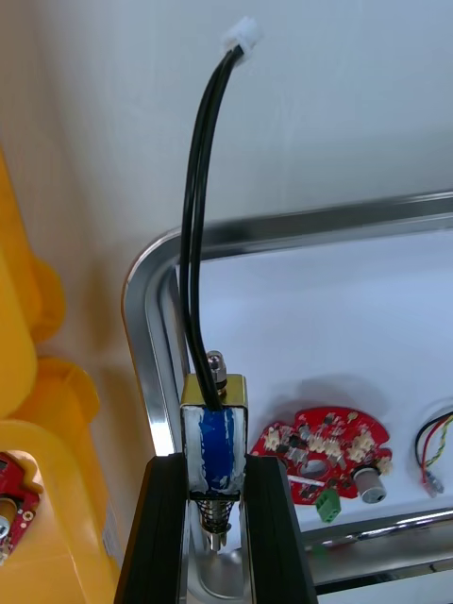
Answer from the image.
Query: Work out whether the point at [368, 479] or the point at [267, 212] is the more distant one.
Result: point at [368, 479]
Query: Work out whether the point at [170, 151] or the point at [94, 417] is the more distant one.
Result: point at [94, 417]
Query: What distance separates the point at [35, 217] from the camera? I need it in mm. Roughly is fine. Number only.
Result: 185
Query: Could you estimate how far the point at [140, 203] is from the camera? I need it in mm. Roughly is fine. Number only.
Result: 189
